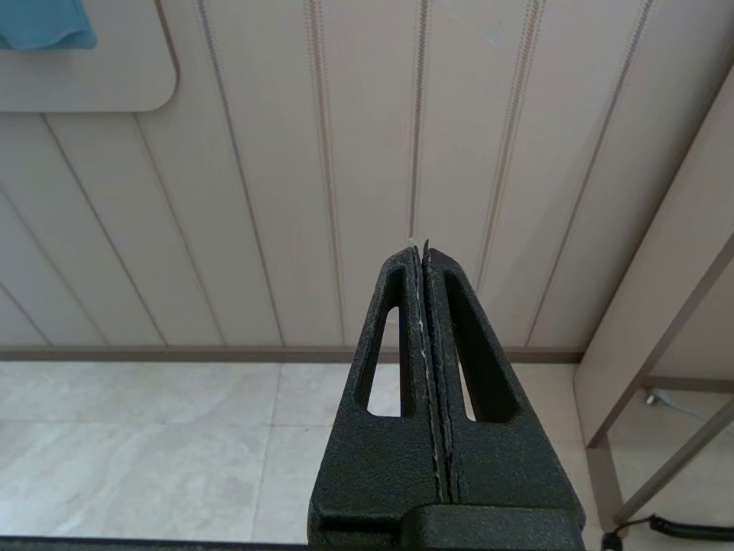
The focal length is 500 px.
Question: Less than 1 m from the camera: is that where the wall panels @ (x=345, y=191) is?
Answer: yep

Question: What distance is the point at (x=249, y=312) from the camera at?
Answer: In camera coordinates, the point at (x=249, y=312) has a depth of 0.902 m.

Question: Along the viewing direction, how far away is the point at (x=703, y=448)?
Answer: The camera is separated from the point at (x=703, y=448) by 0.588 m.

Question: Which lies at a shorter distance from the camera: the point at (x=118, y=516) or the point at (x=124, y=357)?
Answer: Of the point at (x=124, y=357) and the point at (x=118, y=516), the one nearer the lens is the point at (x=118, y=516).

